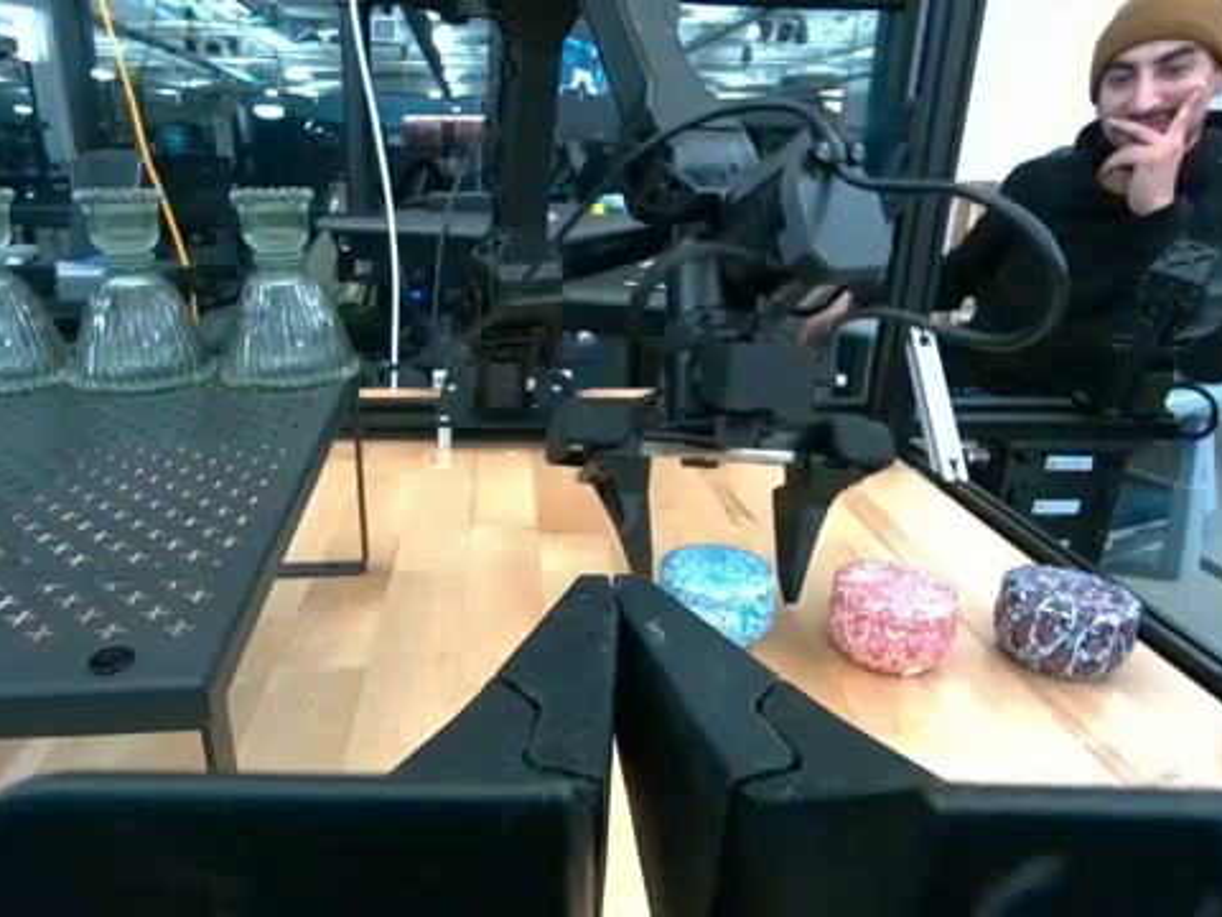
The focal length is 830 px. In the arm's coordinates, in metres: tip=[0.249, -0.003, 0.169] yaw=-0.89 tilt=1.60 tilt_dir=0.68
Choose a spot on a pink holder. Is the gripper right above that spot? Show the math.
Pink holder: at (892, 602)
Spot straight below the gripper: below the picture
Gap right in the picture: about 0.176 m
Gap up in the picture: about 0.277 m
Picture right, in the arm's axes = (cos(yaw), sin(yaw)) = (cos(-0.89), sin(-0.89)) = (0.629, -0.777)
Picture up, in the arm's axes = (-sin(yaw), cos(yaw)) = (0.777, 0.629)
Move = gap right * picture right + gap up * picture up = 0.176 * (0.629, -0.777) + 0.277 * (0.777, 0.629) = (0.326, 0.037) m
New position = tip + move = (0.249, -0.003) + (0.326, 0.037) = (0.575, 0.034) m
Distance to move = sqrt(0.326^2 + 0.037^2) = 0.328 m
Lined up (within 0.02 m)? 0.328 >= 0.02, so no
